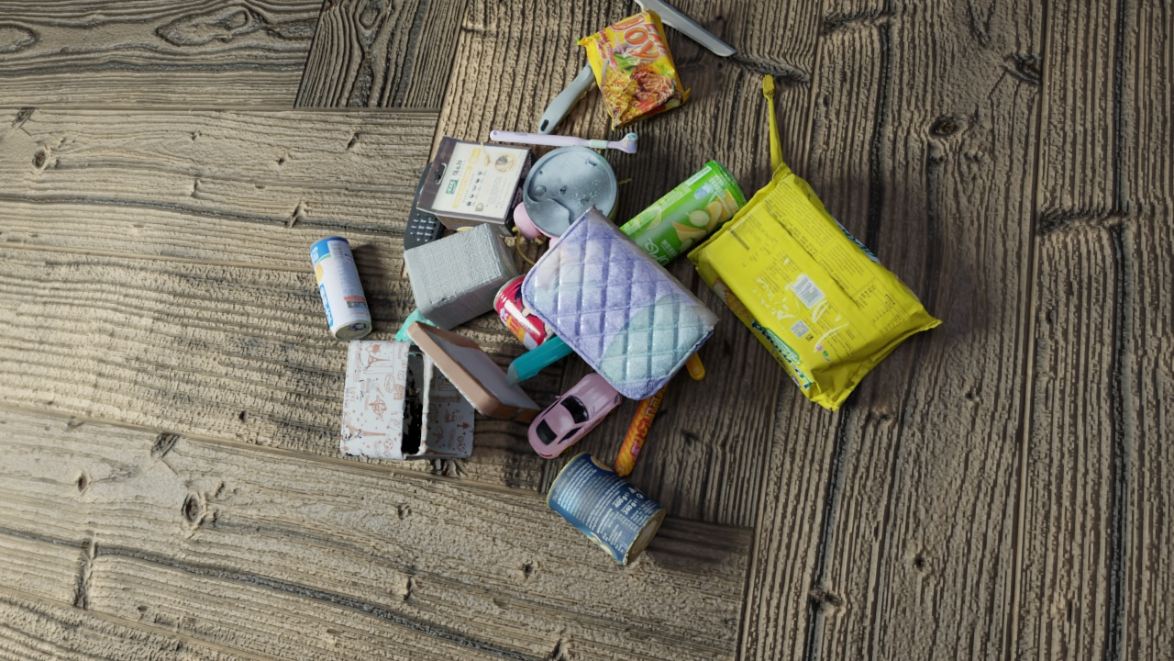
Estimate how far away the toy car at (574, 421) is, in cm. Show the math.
Edges: (532, 448), (609, 384)
Physical size ≈ 11.6 cm
Size in pixels = sqrt((609 - 532)^2 + (448 - 384)^2) = 100 px
Focal length ≈ 840 px
Depth = focal length * physical size / size in pixels = 840 * 11.6 / 100 = 97.4 cm
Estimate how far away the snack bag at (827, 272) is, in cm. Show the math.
Edges: (736, 214), (879, 363)
Physical size ≈ 22.5 cm
Size in pixels = sqrt((879 - 736)^2 + (363 - 214)^2) = 207 px
Depth = focal length * physical size / size in pixels = 840 * 22.5 / 207 = 91.3 cm
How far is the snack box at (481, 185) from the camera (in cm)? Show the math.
Edges: (425, 179), (519, 192)
Physical size ≈ 12.4 cm
Size in pixels = sqrt((519 - 425)^2 + (192 - 179)^2) = 95 px
Depth = focal length * physical size / size in pixels = 840 * 12.4 / 95 = 109.6 cm
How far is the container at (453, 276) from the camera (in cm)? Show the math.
Edges: (413, 295), (513, 259)
Physical size ≈ 13.2 cm
Size in pixels = sqrt((513 - 413)^2 + (295 - 259)^2) = 106 px
Depth = focal length * physical size / size in pixels = 840 * 13.2 / 106 = 104.6 cm
